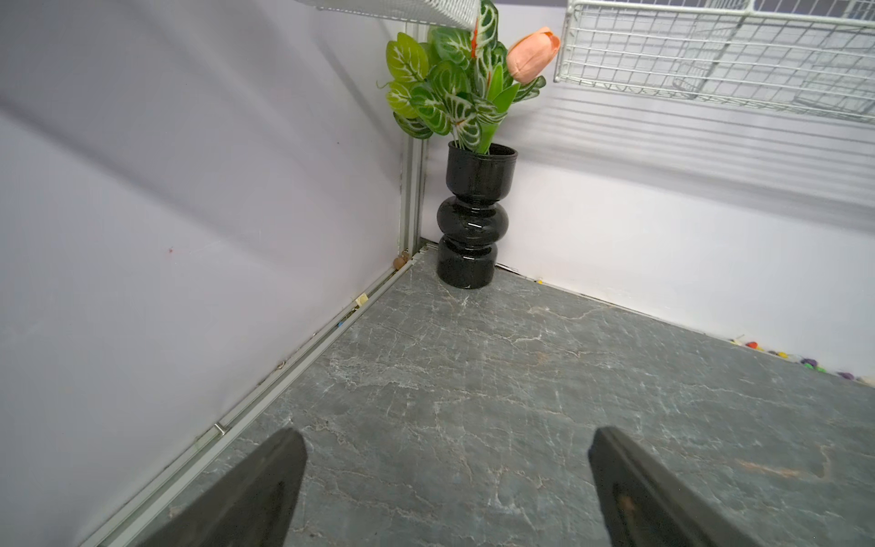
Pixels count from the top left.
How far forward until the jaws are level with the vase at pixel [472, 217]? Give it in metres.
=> 0.33 metres
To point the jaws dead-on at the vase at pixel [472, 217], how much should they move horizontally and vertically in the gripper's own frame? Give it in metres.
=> right 0.04 metres, down 0.04 metres
